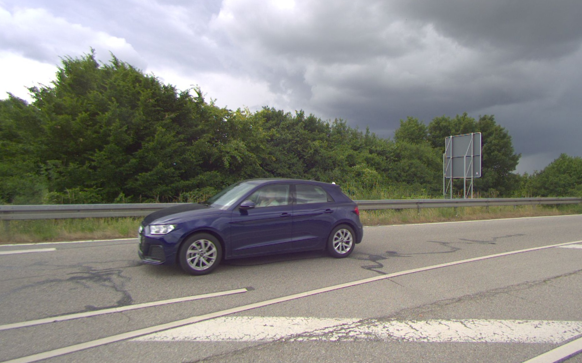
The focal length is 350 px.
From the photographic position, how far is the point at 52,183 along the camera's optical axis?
13.8m

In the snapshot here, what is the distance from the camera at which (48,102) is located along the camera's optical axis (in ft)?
44.2

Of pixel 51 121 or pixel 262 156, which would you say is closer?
pixel 51 121

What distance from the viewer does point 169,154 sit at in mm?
16557

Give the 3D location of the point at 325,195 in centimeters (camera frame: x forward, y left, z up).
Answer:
(694, -68, -27)

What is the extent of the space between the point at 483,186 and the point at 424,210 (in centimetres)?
2379

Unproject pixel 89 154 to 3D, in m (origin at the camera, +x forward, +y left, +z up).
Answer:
(13.13, 7.20, 0.95)

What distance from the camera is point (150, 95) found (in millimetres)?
15987

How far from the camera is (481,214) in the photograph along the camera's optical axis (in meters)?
13.5

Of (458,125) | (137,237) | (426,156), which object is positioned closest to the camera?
(137,237)

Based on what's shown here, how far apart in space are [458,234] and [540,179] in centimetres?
3384

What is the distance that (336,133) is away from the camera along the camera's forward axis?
28843 millimetres

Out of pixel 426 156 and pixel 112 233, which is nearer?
pixel 112 233

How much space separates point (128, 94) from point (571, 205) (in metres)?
21.6

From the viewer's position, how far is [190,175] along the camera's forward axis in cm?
1660

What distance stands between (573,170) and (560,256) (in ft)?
113

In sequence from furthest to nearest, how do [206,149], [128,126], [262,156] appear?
[262,156] > [206,149] > [128,126]

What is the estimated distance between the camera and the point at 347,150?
23.7 meters

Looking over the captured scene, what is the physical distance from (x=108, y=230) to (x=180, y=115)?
992 cm

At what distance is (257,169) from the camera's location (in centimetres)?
1957

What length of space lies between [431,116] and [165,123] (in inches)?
1118

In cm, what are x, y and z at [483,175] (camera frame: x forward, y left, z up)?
(2965, -1663, 50)

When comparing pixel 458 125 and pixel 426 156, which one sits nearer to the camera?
pixel 426 156
